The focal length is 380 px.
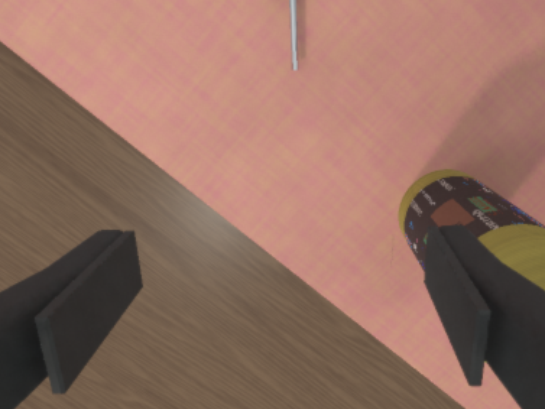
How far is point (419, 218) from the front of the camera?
0.660 ft

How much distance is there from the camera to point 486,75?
0.668 feet

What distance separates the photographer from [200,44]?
0.694 ft

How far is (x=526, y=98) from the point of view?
0.206 m

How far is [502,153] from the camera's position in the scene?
21.9cm

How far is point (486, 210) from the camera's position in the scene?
0.165 metres

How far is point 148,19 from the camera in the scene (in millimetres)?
209
